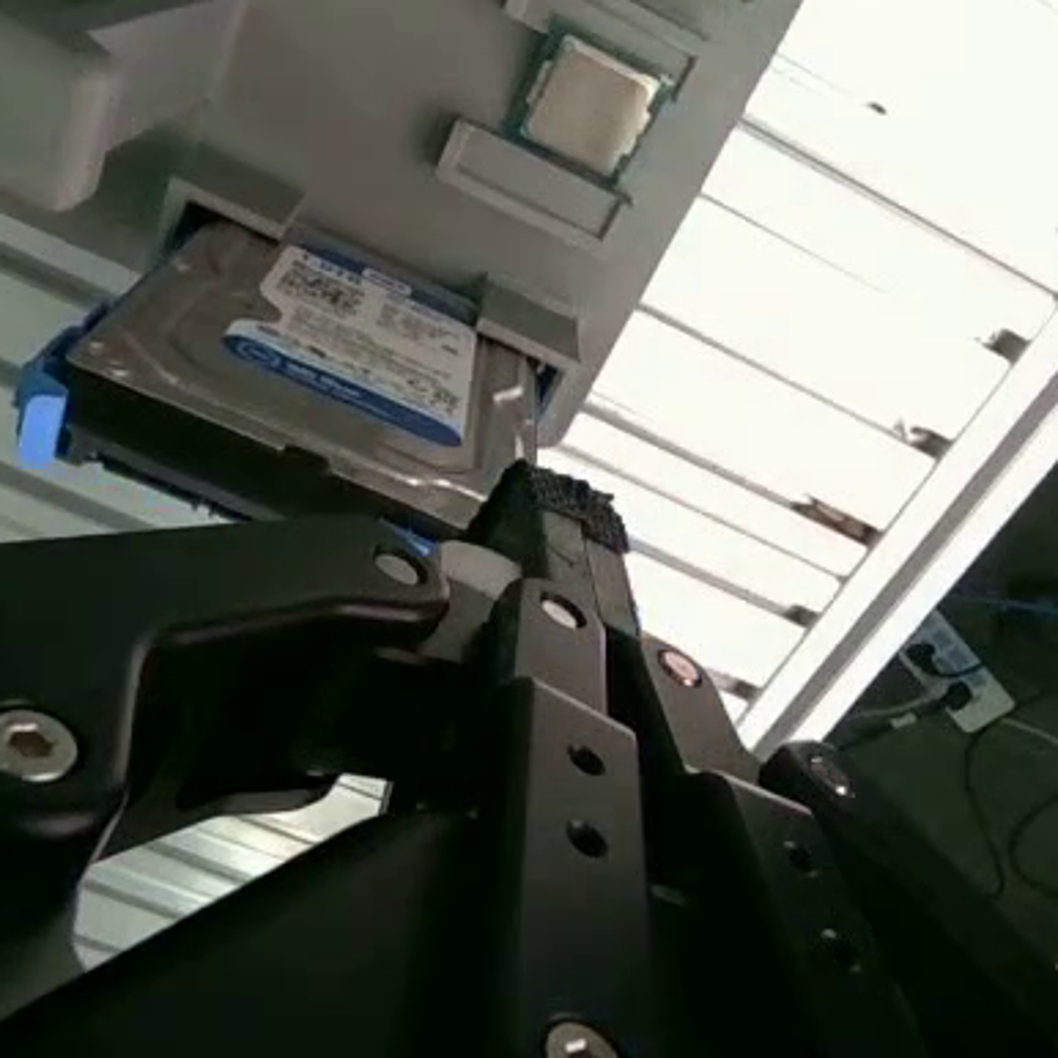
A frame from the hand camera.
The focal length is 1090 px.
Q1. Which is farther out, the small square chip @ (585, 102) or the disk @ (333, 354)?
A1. The small square chip.

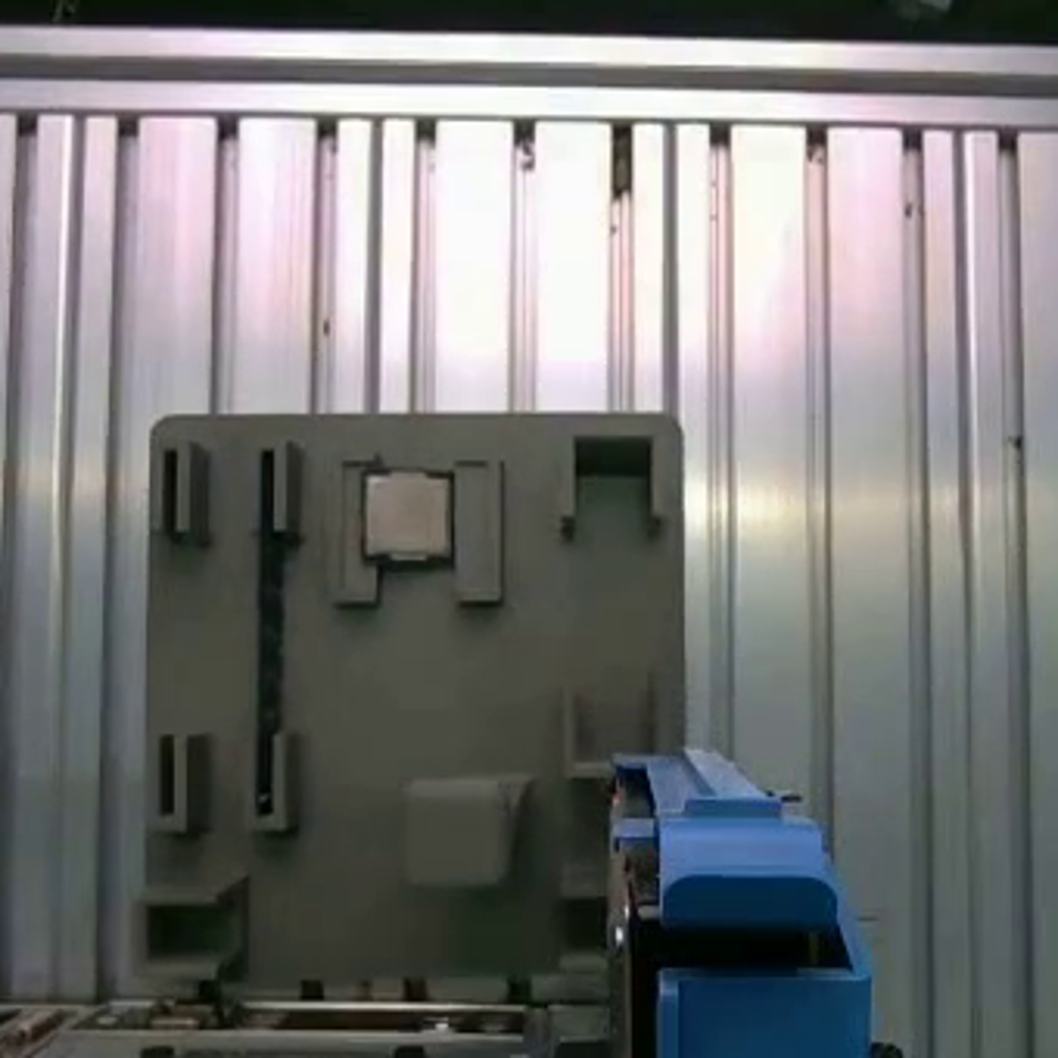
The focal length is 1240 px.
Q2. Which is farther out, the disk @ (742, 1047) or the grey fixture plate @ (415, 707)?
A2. The grey fixture plate.

